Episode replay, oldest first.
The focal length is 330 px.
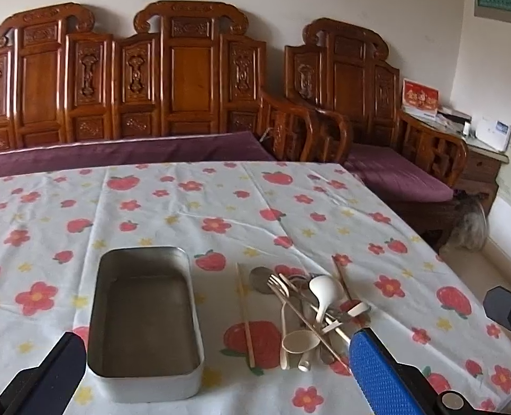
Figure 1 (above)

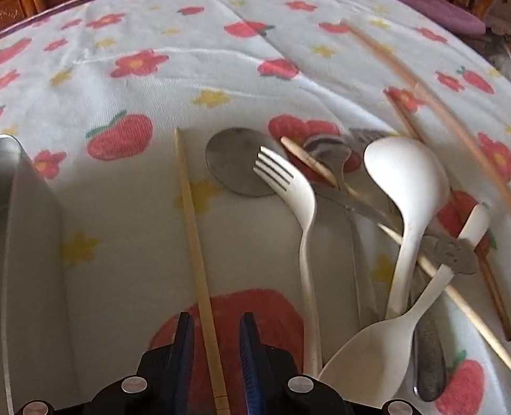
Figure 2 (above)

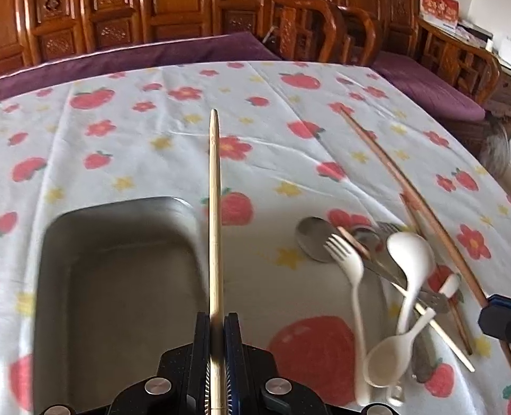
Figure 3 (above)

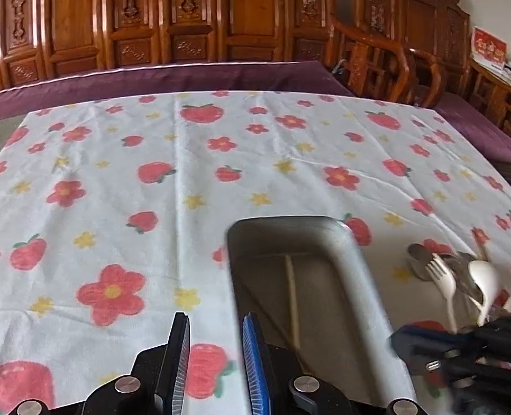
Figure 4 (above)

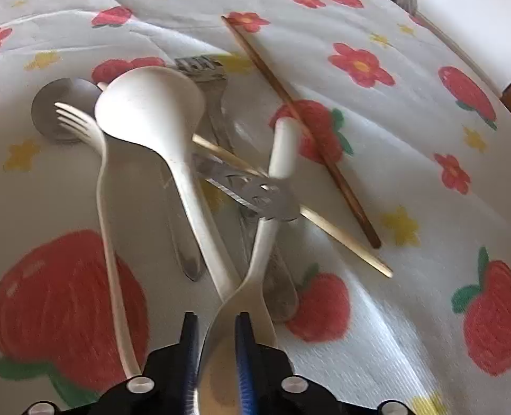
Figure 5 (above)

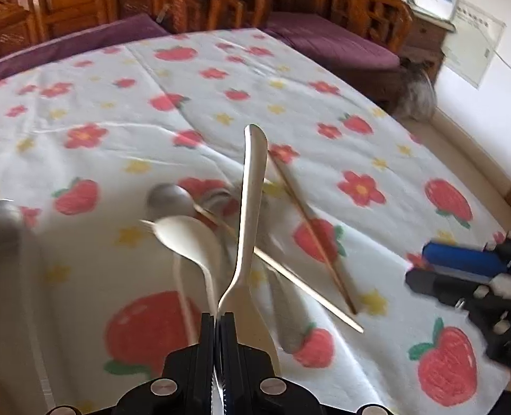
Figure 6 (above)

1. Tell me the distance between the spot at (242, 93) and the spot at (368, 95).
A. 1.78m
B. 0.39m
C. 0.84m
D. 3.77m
C. 0.84m
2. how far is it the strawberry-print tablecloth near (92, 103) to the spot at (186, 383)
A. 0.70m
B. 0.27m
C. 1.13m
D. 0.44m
D. 0.44m
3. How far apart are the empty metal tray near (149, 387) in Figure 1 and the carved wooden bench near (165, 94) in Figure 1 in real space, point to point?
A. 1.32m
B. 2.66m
A. 1.32m
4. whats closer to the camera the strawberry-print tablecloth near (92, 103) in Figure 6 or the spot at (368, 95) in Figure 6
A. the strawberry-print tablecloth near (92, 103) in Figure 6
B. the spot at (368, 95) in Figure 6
A. the strawberry-print tablecloth near (92, 103) in Figure 6
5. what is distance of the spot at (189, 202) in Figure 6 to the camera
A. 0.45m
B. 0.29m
B. 0.29m
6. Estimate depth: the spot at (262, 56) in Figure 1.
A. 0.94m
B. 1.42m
B. 1.42m
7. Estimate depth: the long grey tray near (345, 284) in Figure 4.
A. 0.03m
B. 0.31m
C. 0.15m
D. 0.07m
B. 0.31m
